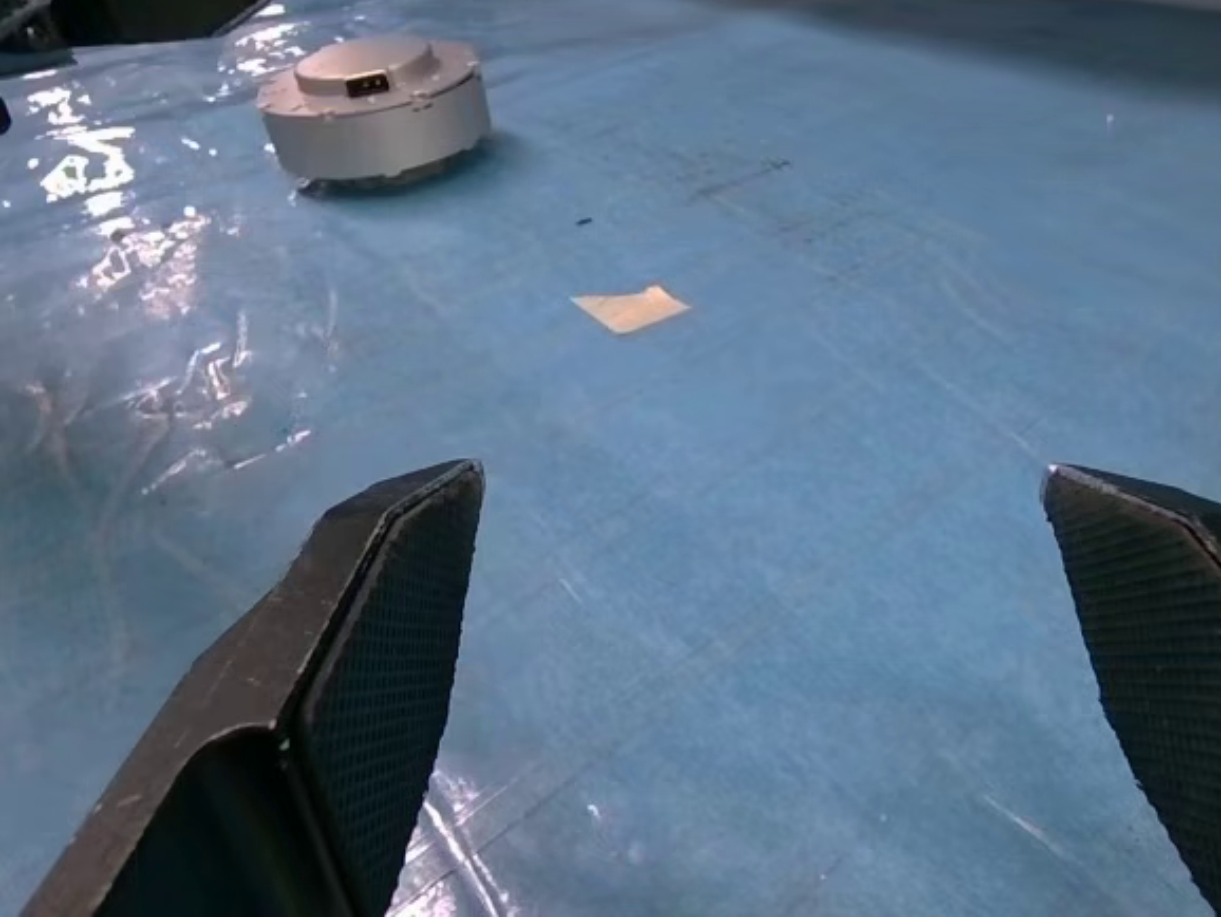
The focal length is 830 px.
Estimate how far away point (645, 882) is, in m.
0.128
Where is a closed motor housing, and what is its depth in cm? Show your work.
Pixel: (377, 108)
Edges: (267, 132), (484, 89)
Size in the image = √((484 − 267)² + (132 − 89)²) = 221 px
Real size ≈ 8.8 cm
Distance = focal length × real size / size in the image = 830 × 8.8 / 221 = 33.0 cm
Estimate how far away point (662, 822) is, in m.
0.135
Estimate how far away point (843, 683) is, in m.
0.153
